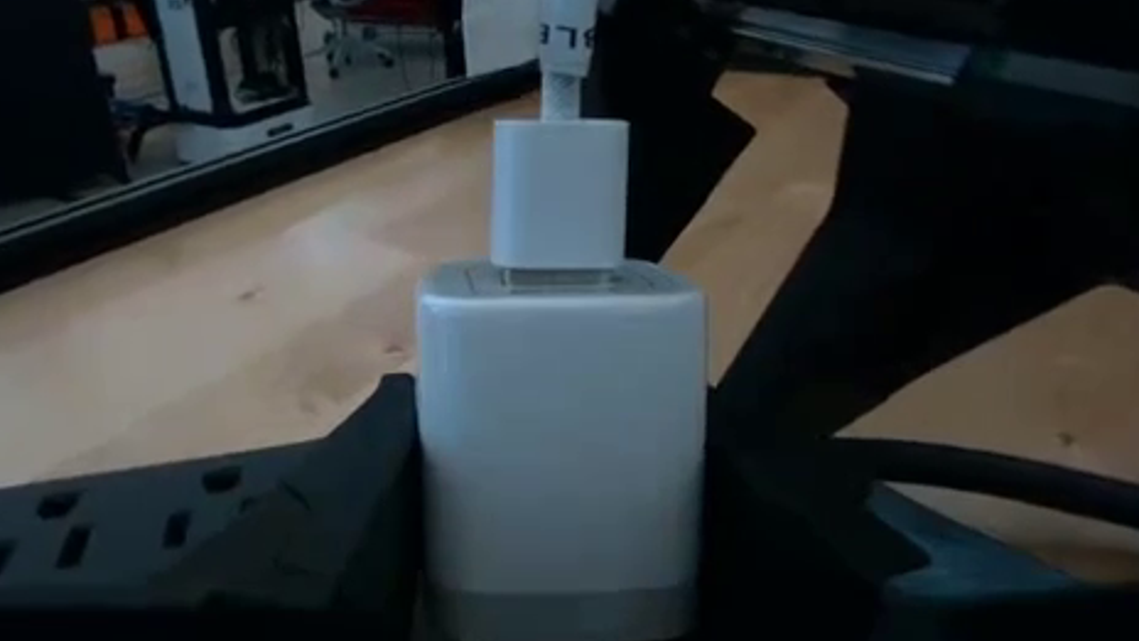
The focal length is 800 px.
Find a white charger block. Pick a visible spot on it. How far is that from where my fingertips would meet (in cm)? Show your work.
Where the fingertips would meet: at (540, 411), depth ≈ 11.0 cm
White charger block: at (555, 224), depth ≈ 8.8 cm
Forward = object depth - fingertip depth = 8.8 - 11.0 = -2.2 cm
Right of the fingertips ≈ 0.0 cm
Down from the fingertips ≈ -2.4 cm
Straight-line distance = √(forward² + right² + down²) = √((-2.2)² + 0.0² + (-2.4)²) = 3.3 cm
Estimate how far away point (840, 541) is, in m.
0.067
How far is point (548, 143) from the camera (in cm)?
8.8
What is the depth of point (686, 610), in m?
0.086
